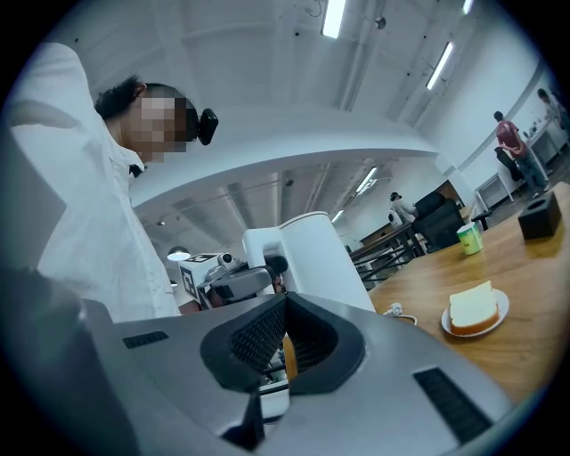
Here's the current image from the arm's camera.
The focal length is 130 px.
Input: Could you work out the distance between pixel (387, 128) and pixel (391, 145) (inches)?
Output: Around 36.9 inches, point to point.
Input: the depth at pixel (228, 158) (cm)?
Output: It's 131.2 centimeters away.
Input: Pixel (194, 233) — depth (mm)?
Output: 4263 millimeters.
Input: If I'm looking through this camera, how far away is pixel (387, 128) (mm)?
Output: 2125 millimeters from the camera.
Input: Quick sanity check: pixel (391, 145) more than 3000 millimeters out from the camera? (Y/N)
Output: N
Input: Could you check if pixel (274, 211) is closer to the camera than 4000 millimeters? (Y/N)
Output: N
